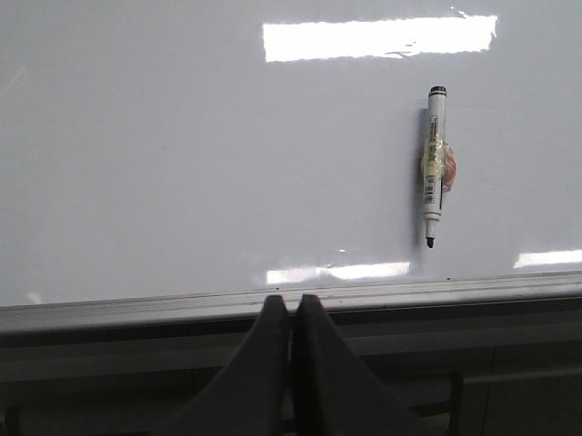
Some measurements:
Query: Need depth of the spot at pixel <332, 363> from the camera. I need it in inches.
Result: Approximately 3.2 in.
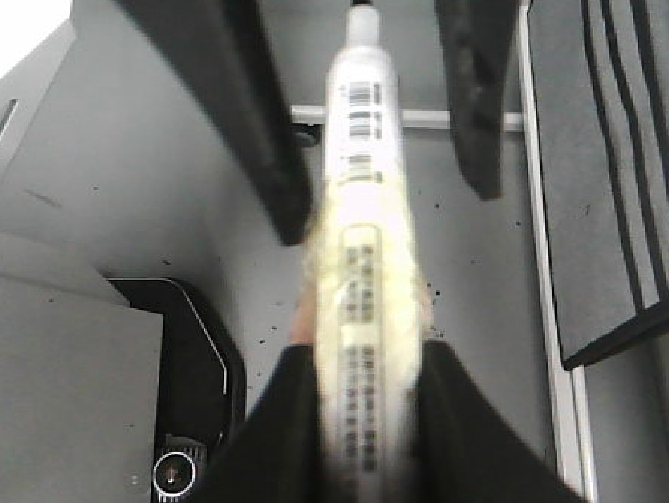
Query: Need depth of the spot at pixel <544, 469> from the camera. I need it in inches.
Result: Approximately 3.1 in.
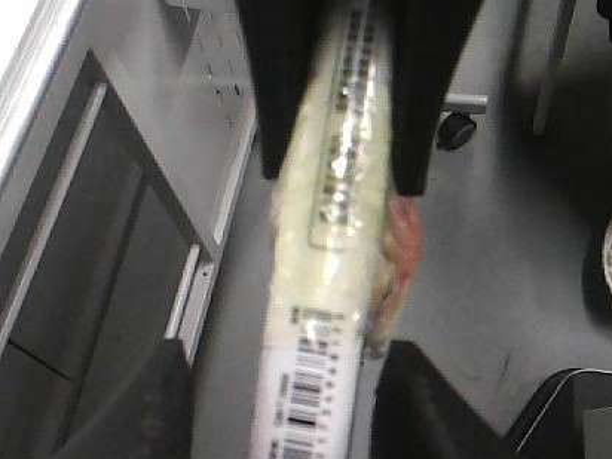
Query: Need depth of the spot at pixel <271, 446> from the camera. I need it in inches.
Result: Approximately 4.0 in.
